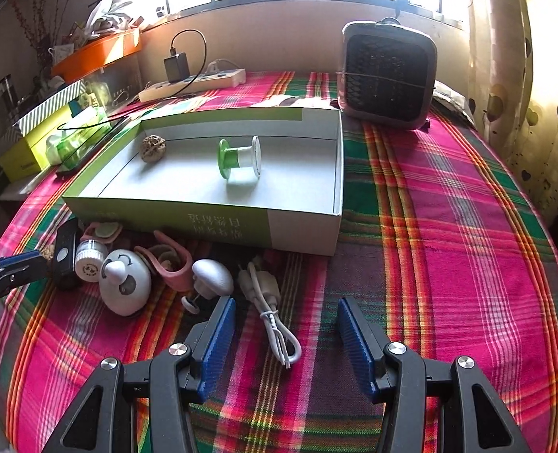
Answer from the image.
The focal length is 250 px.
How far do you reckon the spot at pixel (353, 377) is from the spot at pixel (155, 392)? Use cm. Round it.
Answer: 9 centimeters
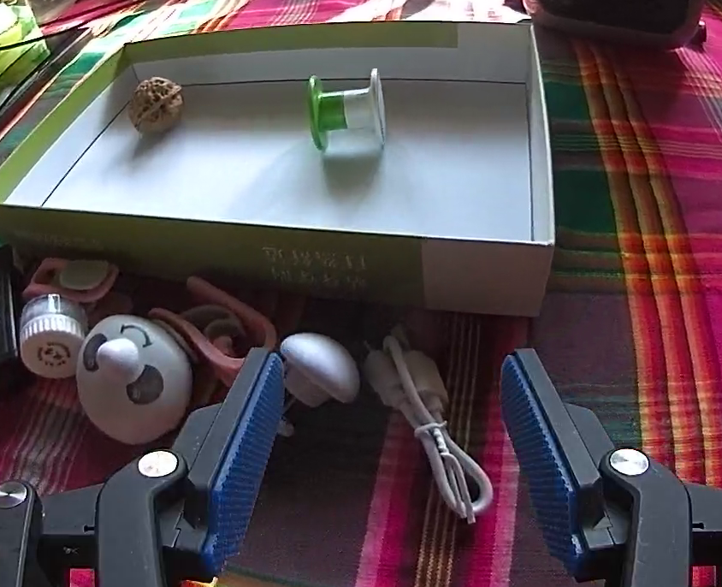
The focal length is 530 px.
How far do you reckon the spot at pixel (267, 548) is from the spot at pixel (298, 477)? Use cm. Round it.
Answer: 2 centimeters
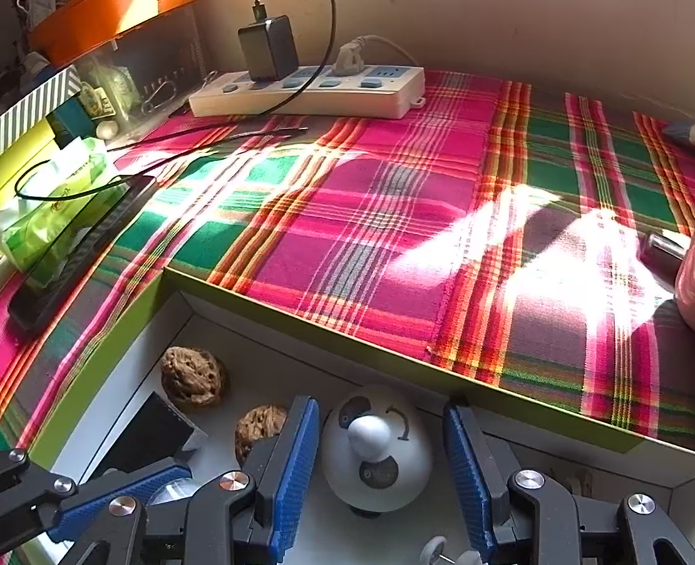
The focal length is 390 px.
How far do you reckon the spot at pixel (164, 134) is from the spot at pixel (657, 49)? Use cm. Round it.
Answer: 55 centimeters
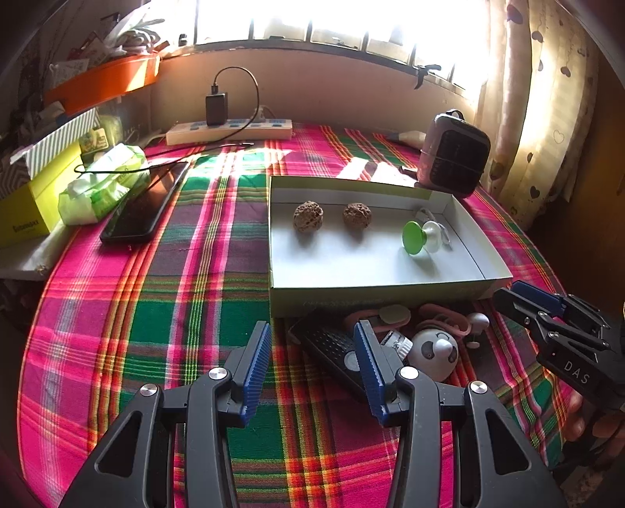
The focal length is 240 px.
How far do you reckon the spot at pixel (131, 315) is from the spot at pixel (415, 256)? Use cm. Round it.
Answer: 27 centimeters
